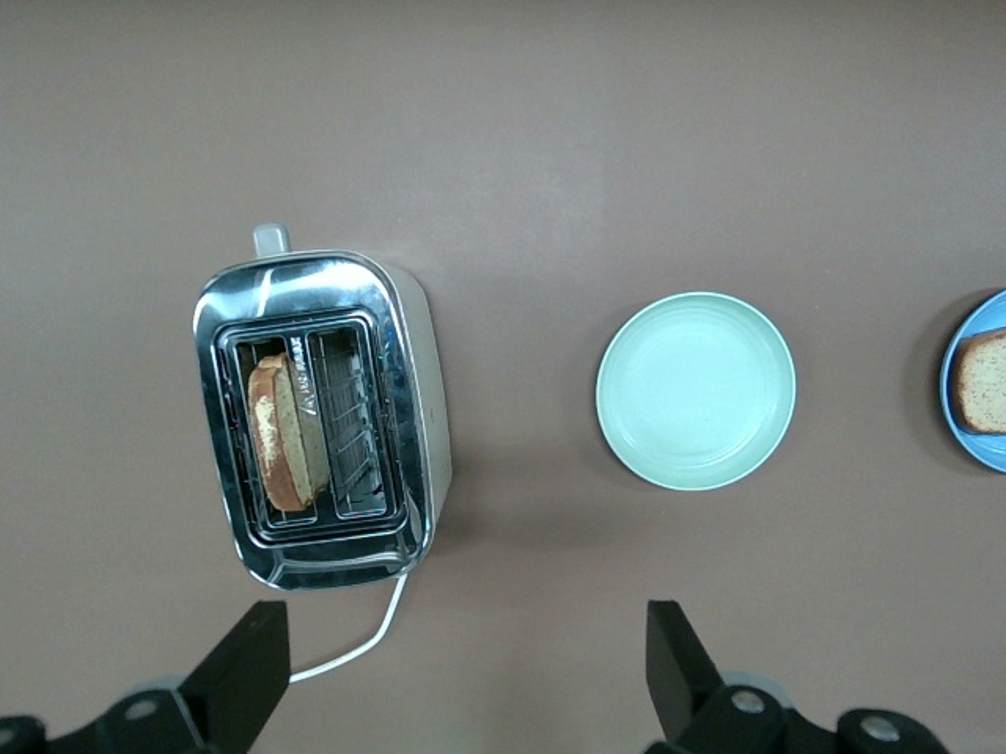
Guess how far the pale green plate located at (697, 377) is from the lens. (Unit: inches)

24.1 inches

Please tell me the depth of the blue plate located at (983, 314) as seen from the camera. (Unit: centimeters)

59.2 centimeters

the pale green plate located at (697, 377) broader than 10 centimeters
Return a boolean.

True

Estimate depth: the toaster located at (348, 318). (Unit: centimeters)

42.8 centimeters

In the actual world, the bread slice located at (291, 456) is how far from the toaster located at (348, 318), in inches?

4.0 inches

